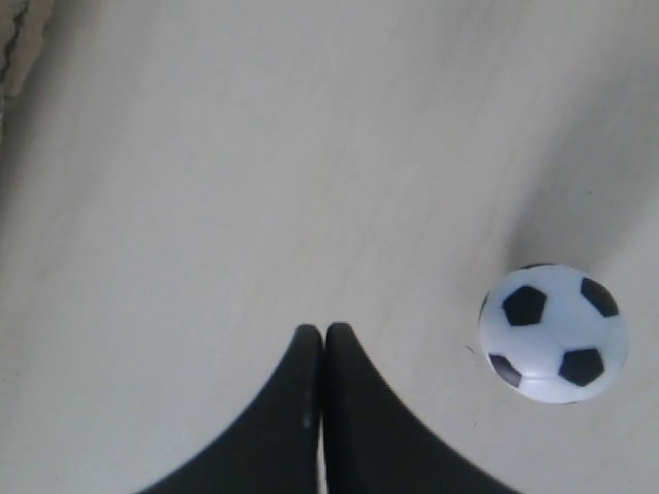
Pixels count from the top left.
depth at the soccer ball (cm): 12
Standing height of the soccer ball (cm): 4
